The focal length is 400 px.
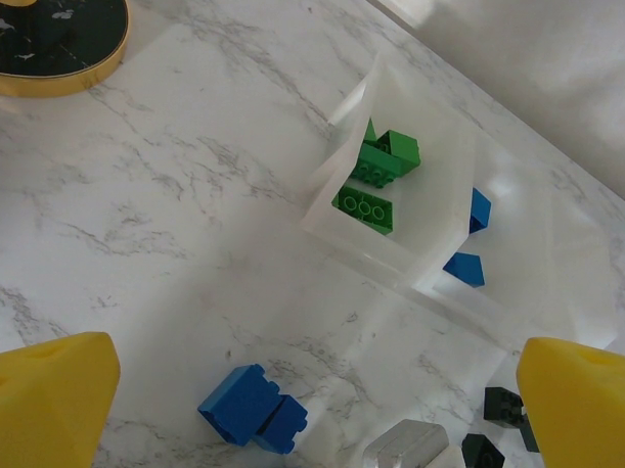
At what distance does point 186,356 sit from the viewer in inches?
10.87

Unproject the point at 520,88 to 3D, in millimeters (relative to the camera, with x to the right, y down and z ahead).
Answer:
(328, -230, 624)

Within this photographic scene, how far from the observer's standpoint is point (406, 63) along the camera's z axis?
53.2 cm

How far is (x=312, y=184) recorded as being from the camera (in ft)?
1.223

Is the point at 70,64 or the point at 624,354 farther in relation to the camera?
the point at 624,354

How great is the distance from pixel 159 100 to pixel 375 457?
302mm

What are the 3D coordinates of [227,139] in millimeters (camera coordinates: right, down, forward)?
(-75, -83, 351)

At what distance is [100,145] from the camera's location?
29.4 centimetres

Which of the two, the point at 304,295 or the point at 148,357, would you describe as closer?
the point at 148,357

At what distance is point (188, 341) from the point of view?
0.280m

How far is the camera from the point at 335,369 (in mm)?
329

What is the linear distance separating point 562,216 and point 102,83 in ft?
1.648

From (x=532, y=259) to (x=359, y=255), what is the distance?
19.2 centimetres

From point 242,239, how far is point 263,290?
4.5 centimetres

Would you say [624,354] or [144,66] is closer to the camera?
[144,66]

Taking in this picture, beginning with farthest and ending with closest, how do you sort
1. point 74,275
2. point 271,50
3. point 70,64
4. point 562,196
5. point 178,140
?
point 562,196
point 271,50
point 178,140
point 70,64
point 74,275

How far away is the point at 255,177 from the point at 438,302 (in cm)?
20.7

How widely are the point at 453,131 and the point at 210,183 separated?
24.8cm

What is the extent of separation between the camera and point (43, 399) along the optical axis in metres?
0.072

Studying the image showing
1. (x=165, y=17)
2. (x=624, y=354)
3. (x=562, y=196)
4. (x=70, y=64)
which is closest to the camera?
(x=70, y=64)

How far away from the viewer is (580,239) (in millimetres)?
493

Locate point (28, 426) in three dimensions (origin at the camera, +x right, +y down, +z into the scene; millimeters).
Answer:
(-49, 33, 69)

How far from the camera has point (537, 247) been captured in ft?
1.323
